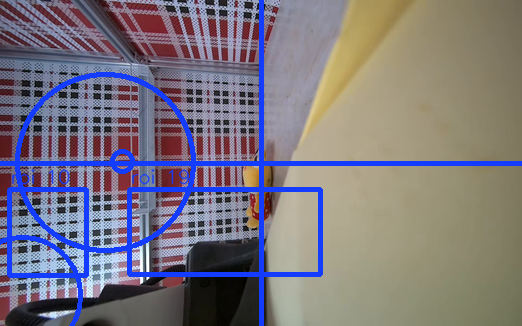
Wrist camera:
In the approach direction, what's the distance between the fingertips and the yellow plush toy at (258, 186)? 13.7 inches
